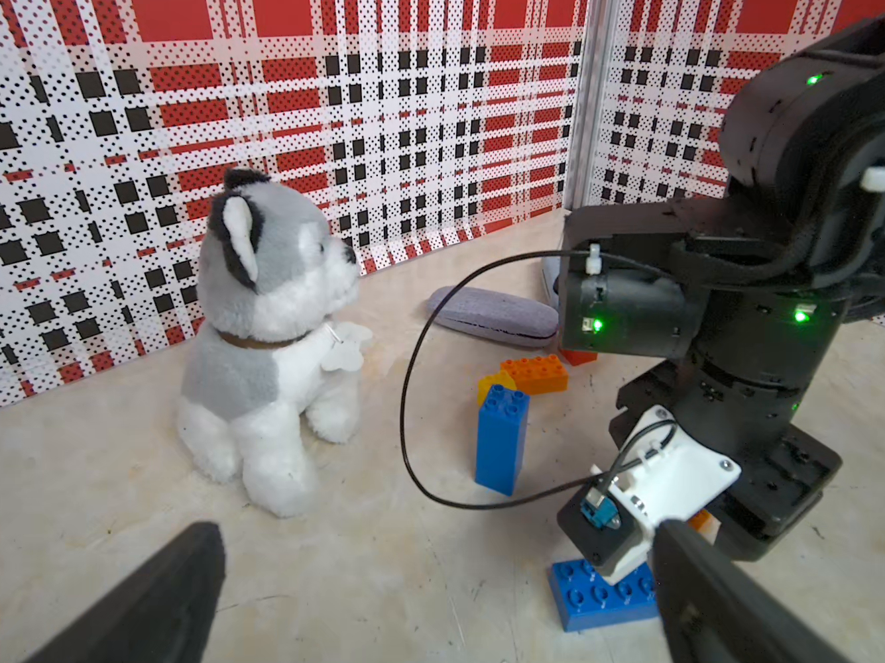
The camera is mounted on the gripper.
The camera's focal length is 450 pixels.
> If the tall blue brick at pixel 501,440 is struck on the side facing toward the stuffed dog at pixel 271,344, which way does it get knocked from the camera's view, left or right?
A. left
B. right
B.
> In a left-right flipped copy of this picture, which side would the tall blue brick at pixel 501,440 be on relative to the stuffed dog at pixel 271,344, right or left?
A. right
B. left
B.
